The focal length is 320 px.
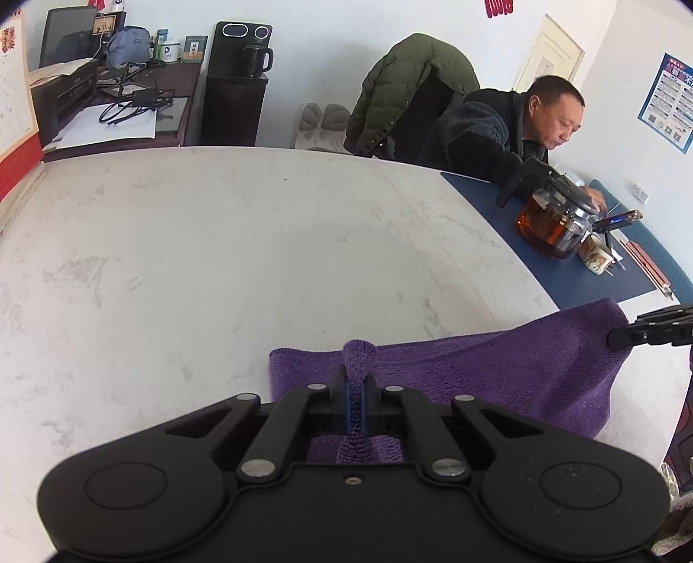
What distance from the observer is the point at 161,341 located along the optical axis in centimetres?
20.9

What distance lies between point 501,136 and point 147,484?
93.7 cm

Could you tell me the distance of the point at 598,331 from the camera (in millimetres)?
224

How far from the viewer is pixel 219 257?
0.283 meters

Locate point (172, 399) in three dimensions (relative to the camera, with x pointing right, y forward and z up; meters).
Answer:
(-0.122, 0.184, -0.068)

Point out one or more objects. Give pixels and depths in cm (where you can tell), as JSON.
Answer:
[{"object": "person", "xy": [511, 126], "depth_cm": 79.3}, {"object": "cup", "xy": [598, 258], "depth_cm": 53.9}, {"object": "blue mat", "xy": [563, 269], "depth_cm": 50.9}, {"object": "white marble table", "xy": [217, 260], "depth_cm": 28.0}, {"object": "purple towel", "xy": [498, 373]}]

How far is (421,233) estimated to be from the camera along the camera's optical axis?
41.9 centimetres

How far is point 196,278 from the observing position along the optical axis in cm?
25.9

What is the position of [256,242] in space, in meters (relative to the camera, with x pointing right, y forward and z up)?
(-0.099, 0.311, 0.055)

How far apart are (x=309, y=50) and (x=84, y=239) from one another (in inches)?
70.38

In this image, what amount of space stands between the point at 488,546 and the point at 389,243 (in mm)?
358

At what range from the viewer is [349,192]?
0.438m

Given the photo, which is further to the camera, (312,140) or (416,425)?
(312,140)

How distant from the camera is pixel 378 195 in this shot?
0.456 meters

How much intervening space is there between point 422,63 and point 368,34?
30.28 inches

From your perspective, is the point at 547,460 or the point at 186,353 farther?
the point at 186,353

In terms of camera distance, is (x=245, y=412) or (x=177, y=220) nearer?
(x=245, y=412)

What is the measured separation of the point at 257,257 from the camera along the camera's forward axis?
0.978ft
